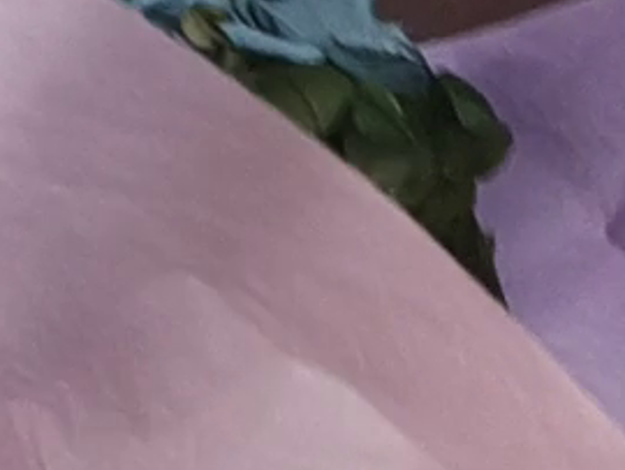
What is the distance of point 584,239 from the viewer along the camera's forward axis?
0.329 metres

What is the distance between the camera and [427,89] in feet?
0.928

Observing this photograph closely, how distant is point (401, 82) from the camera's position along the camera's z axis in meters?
0.282

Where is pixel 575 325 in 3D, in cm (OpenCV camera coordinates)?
(10.8, 3.7, 30.6)

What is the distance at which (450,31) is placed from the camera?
41.7 centimetres

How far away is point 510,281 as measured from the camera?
12.67 inches

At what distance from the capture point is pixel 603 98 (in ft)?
1.107

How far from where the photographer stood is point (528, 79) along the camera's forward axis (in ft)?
1.179

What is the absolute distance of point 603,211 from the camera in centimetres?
33.4

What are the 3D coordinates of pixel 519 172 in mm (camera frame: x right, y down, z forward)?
(96, -29, 352)

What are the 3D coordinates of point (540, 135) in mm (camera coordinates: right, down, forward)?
(107, -46, 353)

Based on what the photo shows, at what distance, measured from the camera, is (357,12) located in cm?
30.3
